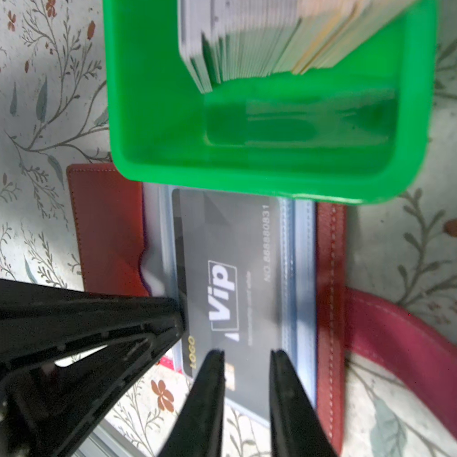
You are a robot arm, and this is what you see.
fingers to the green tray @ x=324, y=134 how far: 7.5 centimeters.
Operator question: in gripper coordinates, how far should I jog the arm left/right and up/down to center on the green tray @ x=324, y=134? Right 2.8 centimeters / up 5.7 centimeters.
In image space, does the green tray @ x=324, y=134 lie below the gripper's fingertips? No.
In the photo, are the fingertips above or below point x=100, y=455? Above.
